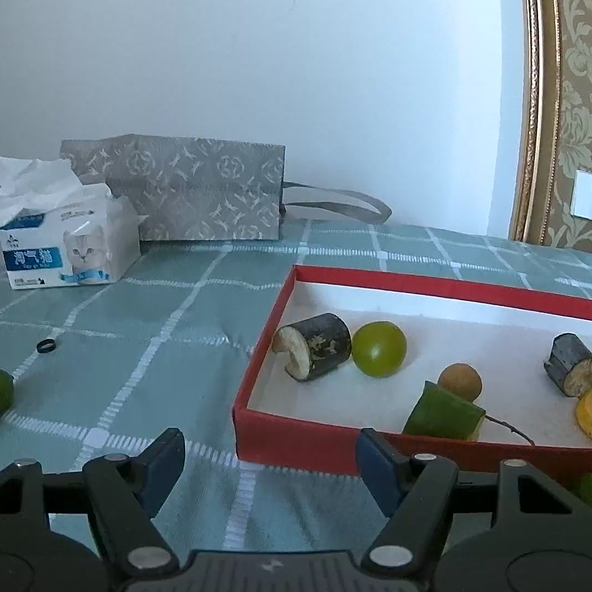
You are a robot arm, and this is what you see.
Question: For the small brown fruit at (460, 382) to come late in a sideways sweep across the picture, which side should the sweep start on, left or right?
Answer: left

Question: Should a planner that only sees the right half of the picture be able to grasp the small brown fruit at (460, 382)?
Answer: yes

